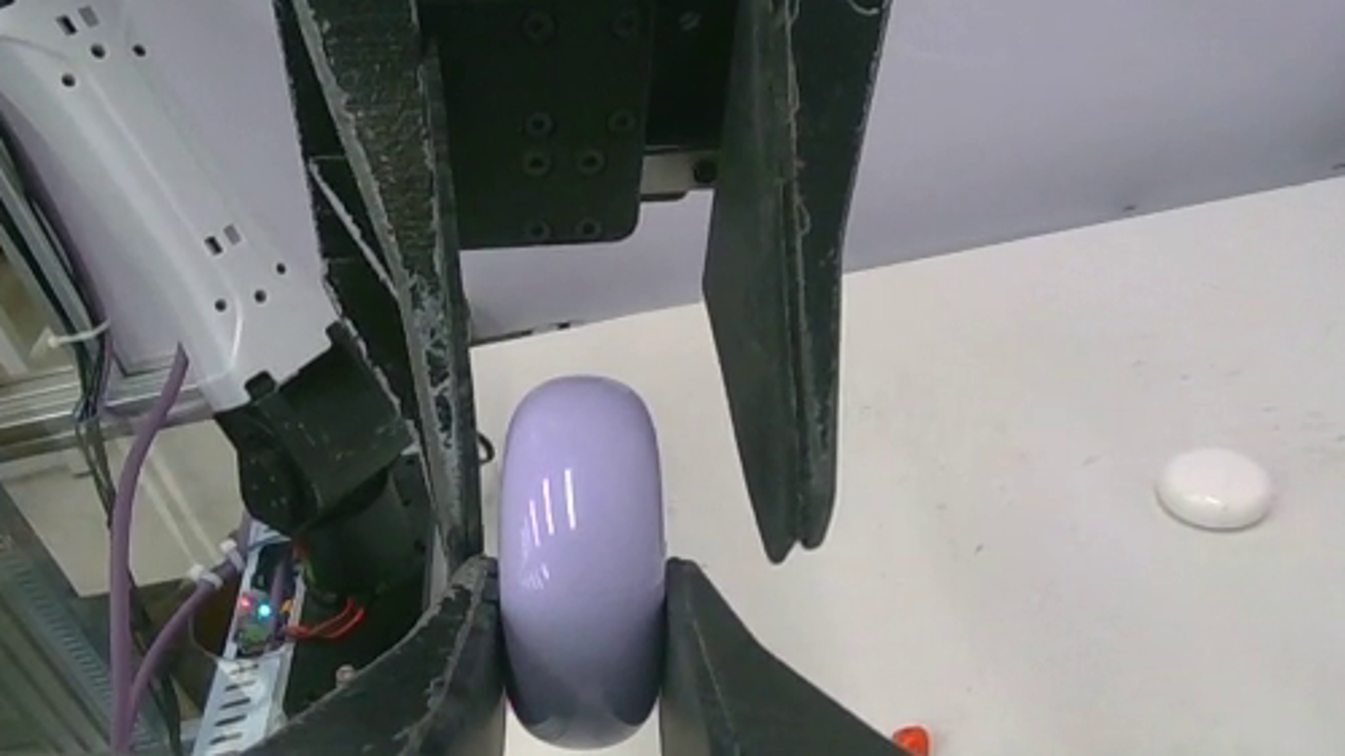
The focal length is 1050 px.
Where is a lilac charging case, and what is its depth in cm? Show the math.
Position in the image: (582, 482)
Edge pixels: (583, 378), (583, 746)
Apparent size = 746 - 378 = 368 px
Real size ~ 4.6 cm
Distance from the camera = focal length * real size / apparent size = 1050 * 4.6 / 368 = 13.1 cm
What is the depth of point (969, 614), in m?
0.490
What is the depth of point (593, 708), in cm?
12.5
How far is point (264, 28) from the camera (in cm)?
69.4
